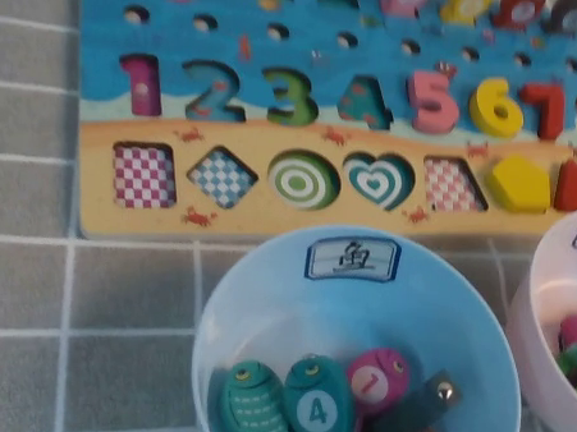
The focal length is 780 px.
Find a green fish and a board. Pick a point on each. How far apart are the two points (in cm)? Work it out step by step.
Green fish: pixel (252, 418), depth ≈ 27.9 cm
Board: pixel (259, 102), depth ≈ 38.0 cm
Offset in the image plane ≈ 12.7 cm
Depth offset = 38.0 − 27.9 = 10.1 cm
Straight-line distance = √(offset in the image plane² + depth offset²) = √(12.7² + 10.1²) = 16.2 cm
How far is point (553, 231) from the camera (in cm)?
34.6
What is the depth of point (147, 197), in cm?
33.0
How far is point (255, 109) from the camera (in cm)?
37.7
